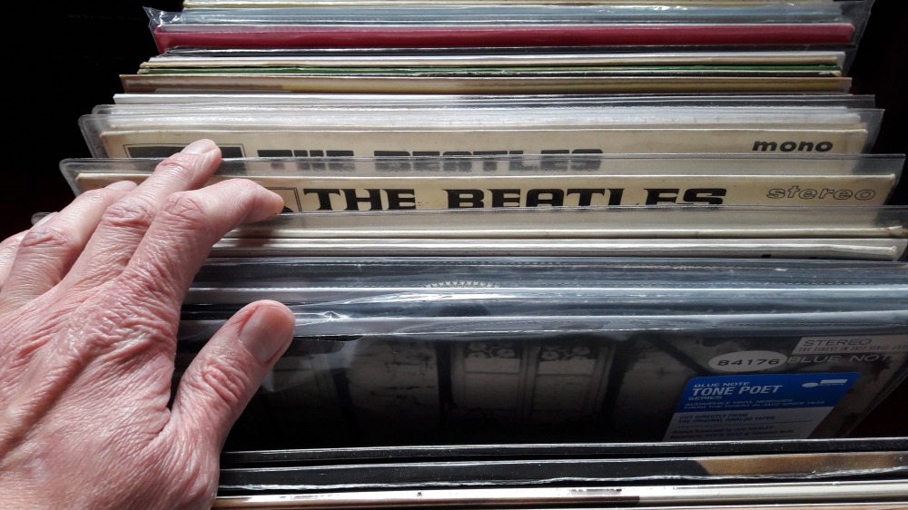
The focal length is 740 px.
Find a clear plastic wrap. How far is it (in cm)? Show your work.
Location: (537, 179)
Endpoints: (67, 179), (893, 185)
Size in the image = √((893 - 67)² + (185 - 179)²) = 826 px
Physical size ≈ 31.6 cm
Depth = focal length · physical size / size in the image = 740 · 31.6 / 826 = 28.3 cm
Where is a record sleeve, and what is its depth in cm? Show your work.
Location: (482, 131)
Endpoints: (84, 131), (874, 131)
Size in the image = 874 - 84 = 790 px
Physical size ≈ 30.9 cm
Depth = focal length · physical size / size in the image = 740 · 30.9 / 790 = 28.9 cm
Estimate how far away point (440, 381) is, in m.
0.310
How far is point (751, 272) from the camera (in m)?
0.278
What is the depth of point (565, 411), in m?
0.331
